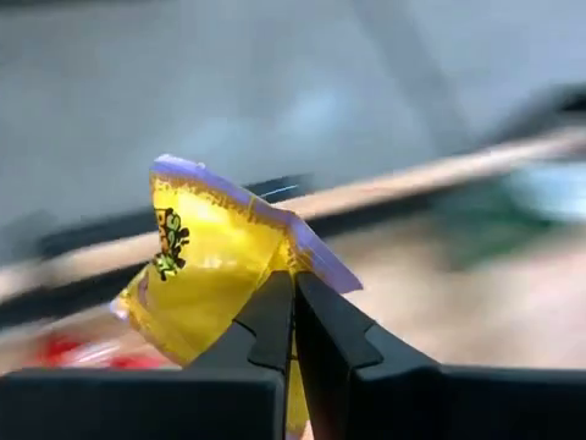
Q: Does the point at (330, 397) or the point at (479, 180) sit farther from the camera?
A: point at (479, 180)
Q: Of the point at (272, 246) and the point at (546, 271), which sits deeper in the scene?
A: point at (546, 271)
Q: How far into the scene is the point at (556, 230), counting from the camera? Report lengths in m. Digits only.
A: 0.430
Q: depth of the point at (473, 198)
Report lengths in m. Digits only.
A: 0.415
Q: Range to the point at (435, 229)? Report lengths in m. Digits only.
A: 0.387
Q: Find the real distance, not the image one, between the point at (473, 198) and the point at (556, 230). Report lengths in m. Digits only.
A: 0.097
